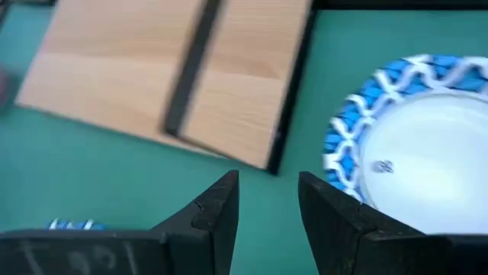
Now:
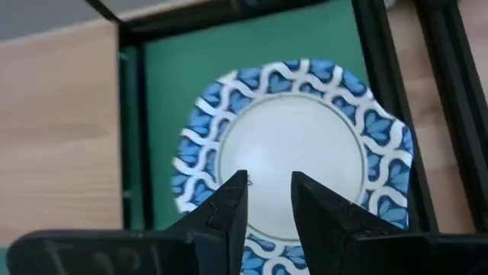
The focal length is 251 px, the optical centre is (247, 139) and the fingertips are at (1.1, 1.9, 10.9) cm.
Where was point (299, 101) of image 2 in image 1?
[480, 106]
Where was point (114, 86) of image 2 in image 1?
[297, 37]
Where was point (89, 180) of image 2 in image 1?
[251, 111]
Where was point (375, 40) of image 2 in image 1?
out of view
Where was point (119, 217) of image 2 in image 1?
[268, 151]
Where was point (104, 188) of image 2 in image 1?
[262, 122]
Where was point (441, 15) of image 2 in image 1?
out of view
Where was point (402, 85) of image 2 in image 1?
out of view
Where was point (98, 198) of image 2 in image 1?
[257, 129]
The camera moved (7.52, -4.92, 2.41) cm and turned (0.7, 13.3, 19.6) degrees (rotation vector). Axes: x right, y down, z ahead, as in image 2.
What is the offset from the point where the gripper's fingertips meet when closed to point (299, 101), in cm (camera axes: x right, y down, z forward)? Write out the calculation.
Match in image 1: (480, 106)
Lens distortion: small
Without the rotation = (480, 106) rotated by (-0.7, -13.3, -19.6) degrees = (371, 58)
Parallax in x = 371 - 299 = 72 px
Pixels from centre = 371 - 247 = 124 px
Depth = (focal length * move right - pixels from centre * move ahead) / parallax = (251 * 7.52 - 124 * 2.41) / 72 = (1887.52 - 298.84) / 72 = 1588.68 / 72 = 22.1 cm
Right of the camera = (x - centre x) * depth / focal length = (299 - 247) * 22.1 / 251 = 4.6 cm
Down from the camera = (y - centre y) * depth / focal length = (101 - 139) * 22.1 / 251 = -3.3 cm
Offset = (right, down, depth) - fingertips = (4.6, -3.3, 22.1) - (1.1, 1.9, 10.9) = (3.5, -5.2, 11.2) cm
Would the fingertips close on that exact spot? no
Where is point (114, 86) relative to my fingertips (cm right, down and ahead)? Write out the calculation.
Match in image 1: (297, 37)
Lens distortion: small
Without the rotation = (297, 37) rotated by (-0.7, -13.3, -19.6) degrees = (203, 40)
Parallax in x = 203 - 114 = 89 px
Pixels from centre = 203 - 247 = -44 px
Depth = (focal length * move right - pixels from centre * move ahead) / parallax = (251 * 7.52 - (-44) * 2.41) / 89 = (1887.52 - (-106.04)) / 89 = 1993.56 / 89 = 22.4 cm
Right of the camera = (x - centre x) * depth / focal length = (114 - 247) * 22.4 / 251 = -11.9 cm
Down from the camera = (y - centre y) * depth / focal length = (86 - 139) * 22.4 / 251 = -4.7 cm
Offset = (right, down, depth) - fingertips = (-11.9, -4.7, 22.4) - (1.1, 1.9, 10.9) = (-13.0, -6.6, 11.5) cm
Would the fingertips close on that exact spot? no
